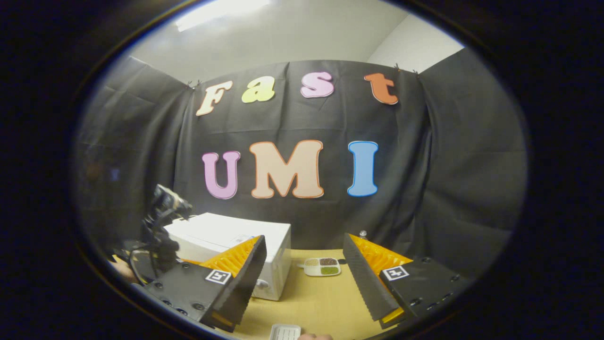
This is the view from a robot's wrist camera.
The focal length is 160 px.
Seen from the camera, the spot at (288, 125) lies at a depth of 72.6 cm.
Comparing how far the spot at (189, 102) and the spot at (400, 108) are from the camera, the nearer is the spot at (400, 108).
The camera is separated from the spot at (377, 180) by 68.9 cm.
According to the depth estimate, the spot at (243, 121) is 74.9 cm from the camera.
